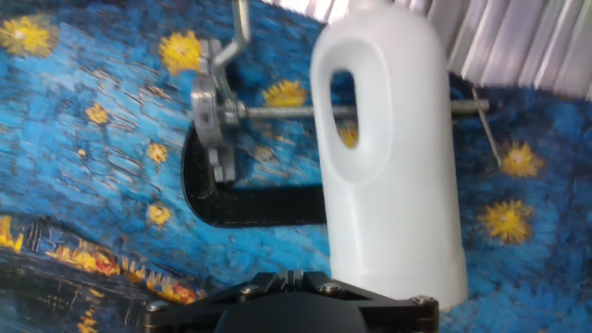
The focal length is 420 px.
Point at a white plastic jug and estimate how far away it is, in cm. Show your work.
Position in the image: (389, 177)
Edge pixels: (320, 161), (452, 149)
Apparent span = √((452 - 320)² + (161 - 149)²) = 133 px
Physical span ≈ 12.0 cm
Depth = focal length · physical span / apparent span = 420 · 12.0 / 133 = 37.9 cm
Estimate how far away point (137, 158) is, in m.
0.476
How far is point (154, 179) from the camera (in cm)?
47.5
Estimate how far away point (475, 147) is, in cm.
46.7
